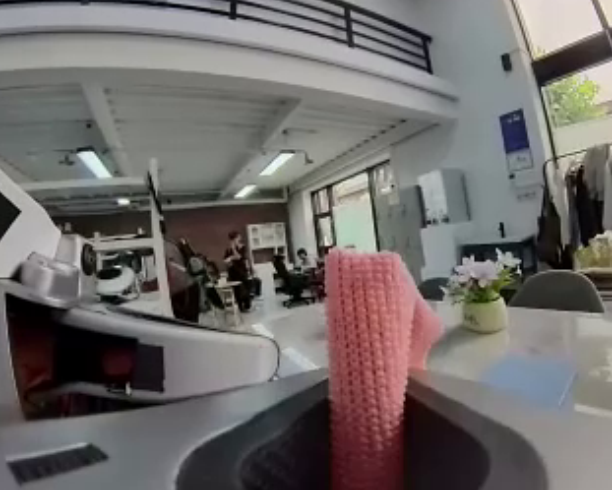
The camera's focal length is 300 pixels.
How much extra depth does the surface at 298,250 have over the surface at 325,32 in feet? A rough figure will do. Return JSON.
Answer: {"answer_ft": 11}
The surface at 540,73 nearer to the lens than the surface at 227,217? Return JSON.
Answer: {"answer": true}
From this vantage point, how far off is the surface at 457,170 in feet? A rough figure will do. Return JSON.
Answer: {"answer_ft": 11}
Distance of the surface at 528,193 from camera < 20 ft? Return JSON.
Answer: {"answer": true}
